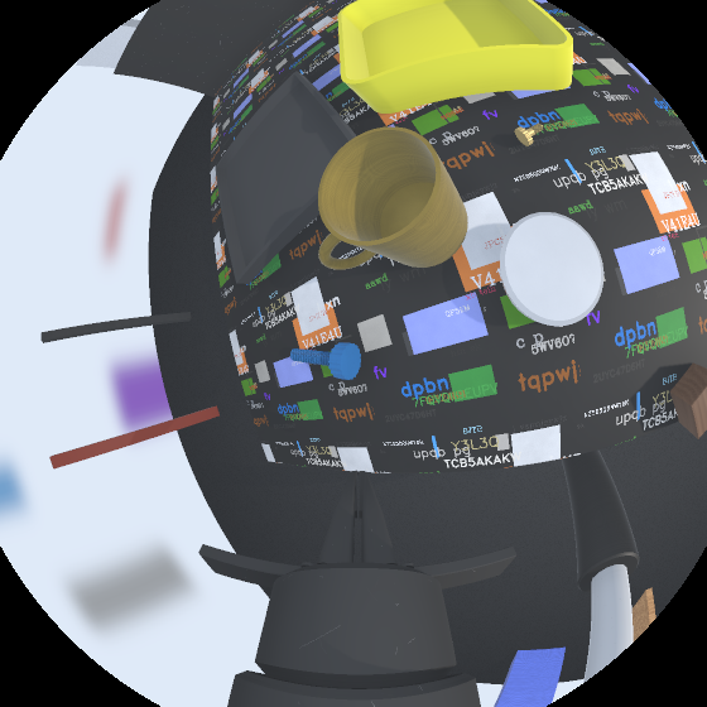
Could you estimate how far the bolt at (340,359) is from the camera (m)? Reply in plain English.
The camera sees the bolt at (340,359) at a depth of 0.243 metres.
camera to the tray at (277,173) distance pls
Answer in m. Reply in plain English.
The tray at (277,173) is at a depth of 0.301 metres.
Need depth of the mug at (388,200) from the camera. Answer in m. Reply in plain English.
The distance between the lens and the mug at (388,200) is 0.218 metres.
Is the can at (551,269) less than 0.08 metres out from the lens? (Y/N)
N
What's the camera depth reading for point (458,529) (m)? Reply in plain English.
From where the picture was taken, point (458,529) is about 0.857 metres away.
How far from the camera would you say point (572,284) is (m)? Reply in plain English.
The distance between the lens and point (572,284) is 0.122 metres.
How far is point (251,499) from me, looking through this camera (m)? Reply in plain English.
The camera is separated from point (251,499) by 1.954 metres.
